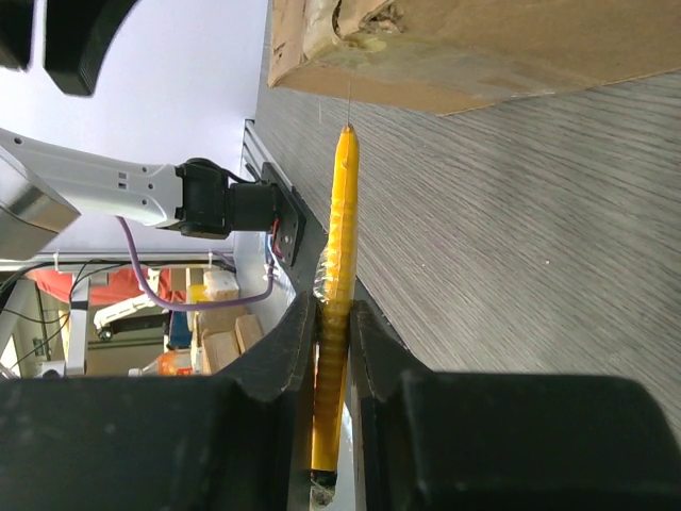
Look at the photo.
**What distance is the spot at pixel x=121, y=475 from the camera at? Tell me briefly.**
2.9 cm.

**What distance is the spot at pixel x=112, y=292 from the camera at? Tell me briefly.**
137.0 cm.

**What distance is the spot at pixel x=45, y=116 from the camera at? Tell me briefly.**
67.7 cm.

